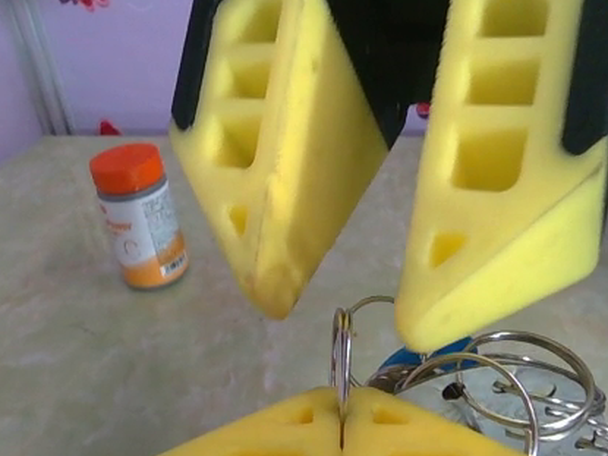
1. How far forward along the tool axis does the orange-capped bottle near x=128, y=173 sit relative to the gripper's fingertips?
302 mm
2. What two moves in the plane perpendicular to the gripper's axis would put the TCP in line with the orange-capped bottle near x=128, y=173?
Left by 157 mm and down by 113 mm
